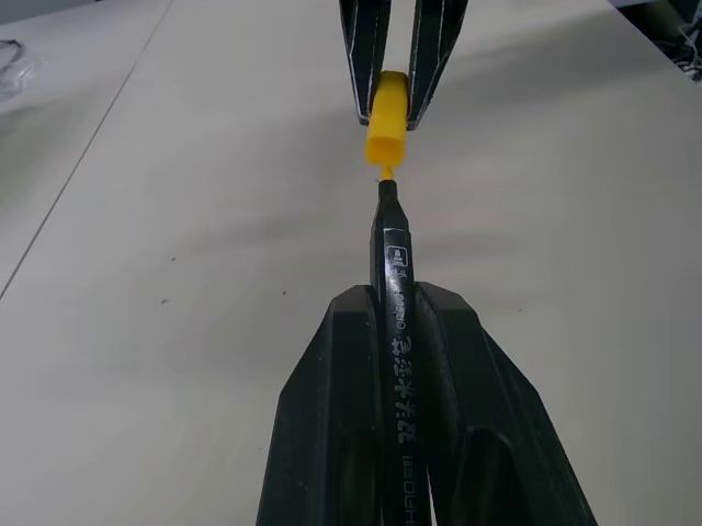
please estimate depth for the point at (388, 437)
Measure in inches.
2.9 inches.
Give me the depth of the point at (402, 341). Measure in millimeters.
83 millimeters.
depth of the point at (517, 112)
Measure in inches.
8.7 inches.
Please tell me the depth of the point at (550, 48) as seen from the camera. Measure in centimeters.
25.4 centimeters.
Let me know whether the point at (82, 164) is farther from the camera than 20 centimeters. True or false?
True.
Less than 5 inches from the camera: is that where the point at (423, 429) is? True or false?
True.
